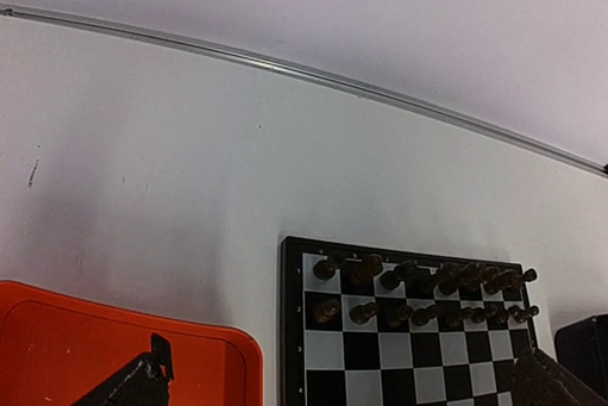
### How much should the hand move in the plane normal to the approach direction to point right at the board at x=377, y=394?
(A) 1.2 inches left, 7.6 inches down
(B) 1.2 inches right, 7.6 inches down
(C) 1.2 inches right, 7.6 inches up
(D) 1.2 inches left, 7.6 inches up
B

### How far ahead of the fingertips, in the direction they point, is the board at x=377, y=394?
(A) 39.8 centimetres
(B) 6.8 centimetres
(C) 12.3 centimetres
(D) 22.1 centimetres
C

